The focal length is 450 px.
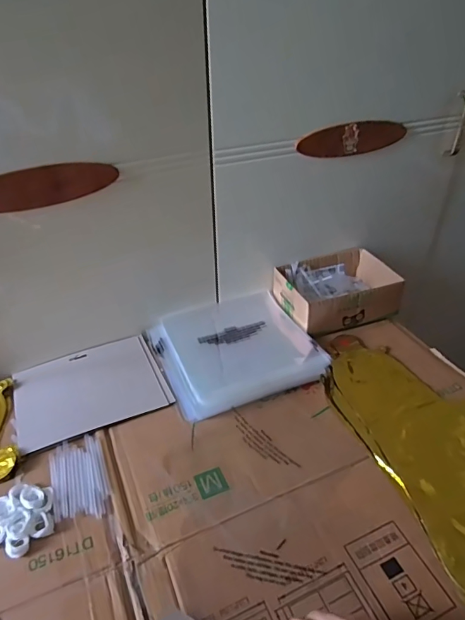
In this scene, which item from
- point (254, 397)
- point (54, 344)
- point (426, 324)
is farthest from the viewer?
point (426, 324)

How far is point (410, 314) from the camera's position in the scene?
1.335 meters

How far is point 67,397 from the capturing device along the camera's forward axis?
0.639 metres

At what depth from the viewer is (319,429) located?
0.585m

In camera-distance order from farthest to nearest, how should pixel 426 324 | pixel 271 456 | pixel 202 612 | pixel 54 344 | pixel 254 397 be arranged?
pixel 426 324
pixel 54 344
pixel 254 397
pixel 271 456
pixel 202 612

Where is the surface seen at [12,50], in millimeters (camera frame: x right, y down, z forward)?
(-317, -374, 641)

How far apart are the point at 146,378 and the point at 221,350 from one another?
0.120m

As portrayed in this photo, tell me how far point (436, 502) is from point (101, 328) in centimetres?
52.5

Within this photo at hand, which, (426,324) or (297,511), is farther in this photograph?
(426,324)

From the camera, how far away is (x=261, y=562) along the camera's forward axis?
17.95 inches

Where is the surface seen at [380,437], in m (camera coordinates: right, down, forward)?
(0.189, 0.163, 0.569)

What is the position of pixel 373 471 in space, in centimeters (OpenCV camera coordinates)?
(16.9, 19.4, 53.5)

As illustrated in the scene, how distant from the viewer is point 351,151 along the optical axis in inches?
27.64

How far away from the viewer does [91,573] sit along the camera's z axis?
449 millimetres

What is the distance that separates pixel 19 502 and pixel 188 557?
0.653 ft

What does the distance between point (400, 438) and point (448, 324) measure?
0.881 m

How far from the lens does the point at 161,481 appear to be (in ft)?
1.731

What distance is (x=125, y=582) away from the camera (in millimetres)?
442

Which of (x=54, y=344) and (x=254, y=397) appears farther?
(x=54, y=344)

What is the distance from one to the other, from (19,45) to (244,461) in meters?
0.659

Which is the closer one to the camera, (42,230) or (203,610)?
(203,610)

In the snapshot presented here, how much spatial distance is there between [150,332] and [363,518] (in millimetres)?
413

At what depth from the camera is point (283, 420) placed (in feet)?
1.954
